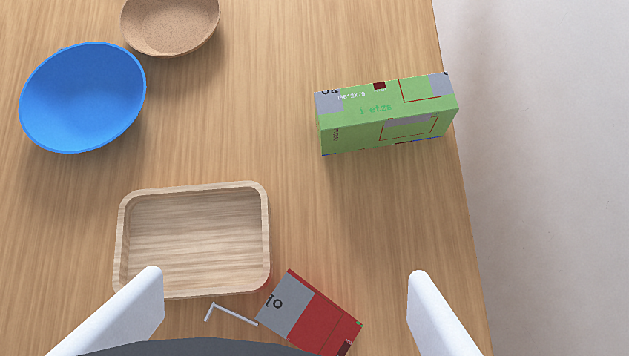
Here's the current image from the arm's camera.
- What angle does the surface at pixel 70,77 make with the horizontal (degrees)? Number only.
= 37
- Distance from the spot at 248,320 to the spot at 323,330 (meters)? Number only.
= 0.08
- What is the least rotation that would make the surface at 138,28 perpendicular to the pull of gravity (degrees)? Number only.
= 36
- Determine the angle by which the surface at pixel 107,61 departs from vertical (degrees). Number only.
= 47
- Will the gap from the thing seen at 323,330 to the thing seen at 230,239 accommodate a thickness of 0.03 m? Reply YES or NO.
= NO
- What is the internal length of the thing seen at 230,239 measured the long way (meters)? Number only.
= 0.14
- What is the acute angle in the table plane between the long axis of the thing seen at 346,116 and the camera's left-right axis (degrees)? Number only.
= 9
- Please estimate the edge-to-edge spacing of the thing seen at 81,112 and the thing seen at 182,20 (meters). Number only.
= 0.01
